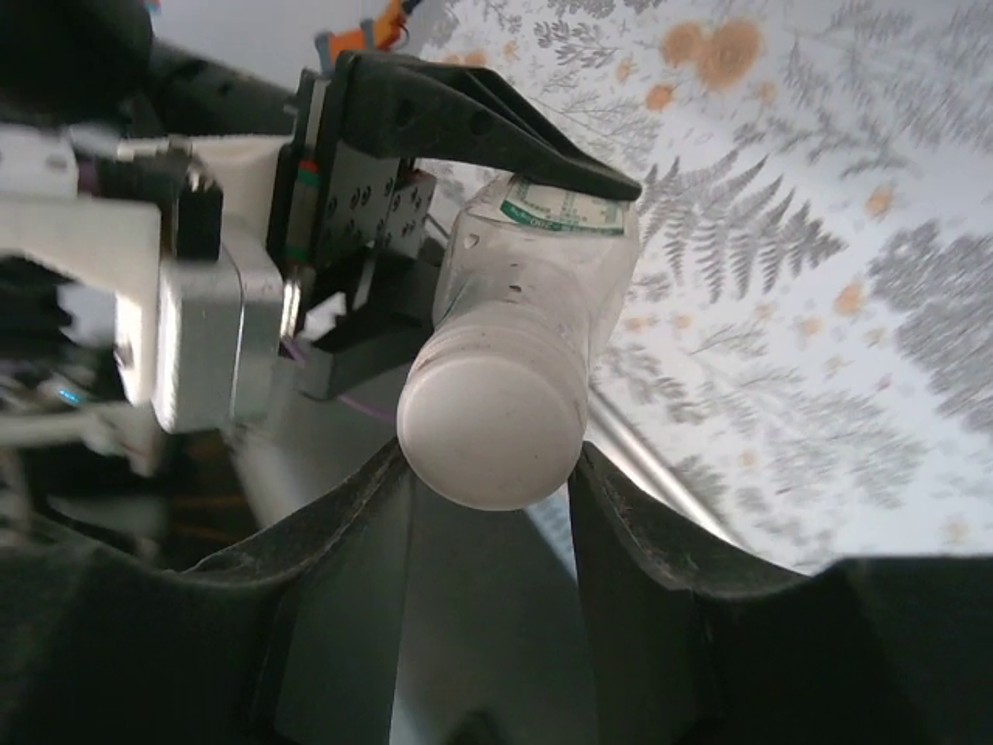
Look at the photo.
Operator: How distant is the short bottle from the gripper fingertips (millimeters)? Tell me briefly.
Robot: From the end effector fingertips to the short bottle it is 65 mm.
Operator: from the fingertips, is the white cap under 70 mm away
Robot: yep
